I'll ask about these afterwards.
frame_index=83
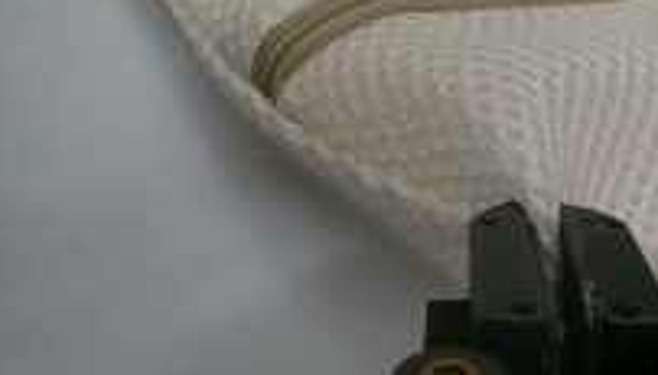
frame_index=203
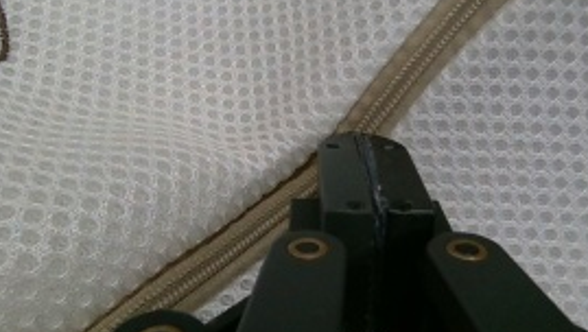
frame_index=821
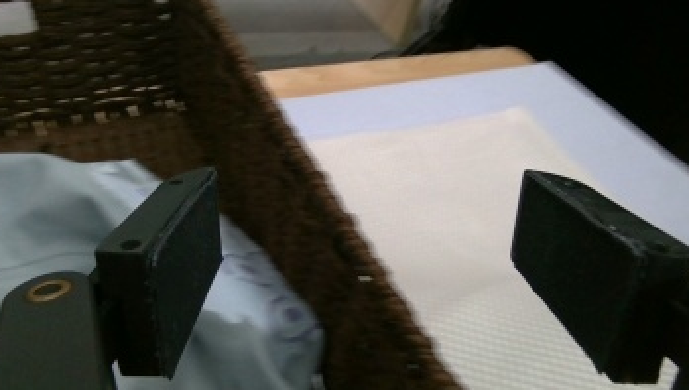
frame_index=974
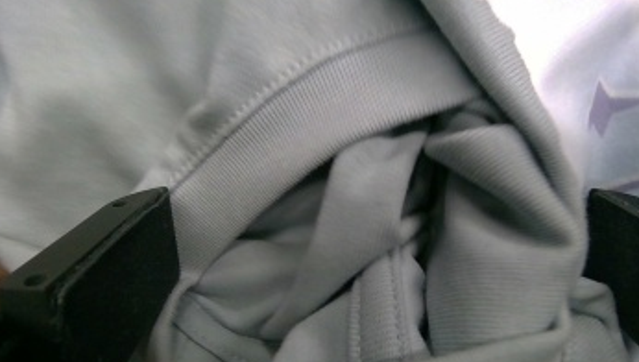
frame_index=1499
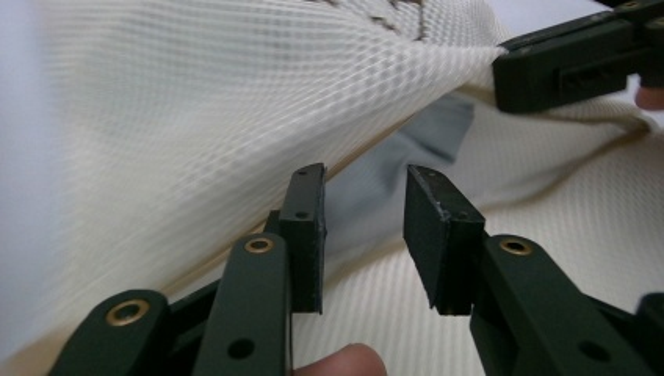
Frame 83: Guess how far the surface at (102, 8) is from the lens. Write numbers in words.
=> sixteen centimetres
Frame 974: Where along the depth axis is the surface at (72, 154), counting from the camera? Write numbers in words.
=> twelve centimetres
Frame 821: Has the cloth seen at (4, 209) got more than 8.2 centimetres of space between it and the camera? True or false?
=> true
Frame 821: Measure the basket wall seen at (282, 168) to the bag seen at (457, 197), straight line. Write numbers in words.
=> twenty centimetres
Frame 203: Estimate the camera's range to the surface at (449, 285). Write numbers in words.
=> six centimetres
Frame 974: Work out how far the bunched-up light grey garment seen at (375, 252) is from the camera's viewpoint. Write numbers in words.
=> eight centimetres
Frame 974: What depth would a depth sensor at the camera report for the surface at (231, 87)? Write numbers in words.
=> nine centimetres
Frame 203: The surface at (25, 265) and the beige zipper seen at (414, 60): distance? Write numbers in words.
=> ten centimetres
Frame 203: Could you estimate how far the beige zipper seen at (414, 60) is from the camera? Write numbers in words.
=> twelve centimetres
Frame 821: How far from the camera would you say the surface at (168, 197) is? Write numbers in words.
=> eight centimetres
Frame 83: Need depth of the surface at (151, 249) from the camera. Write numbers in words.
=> thirteen centimetres
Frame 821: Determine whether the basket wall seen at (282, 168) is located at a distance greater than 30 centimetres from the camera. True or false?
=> false
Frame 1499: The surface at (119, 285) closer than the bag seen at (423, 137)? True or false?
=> true
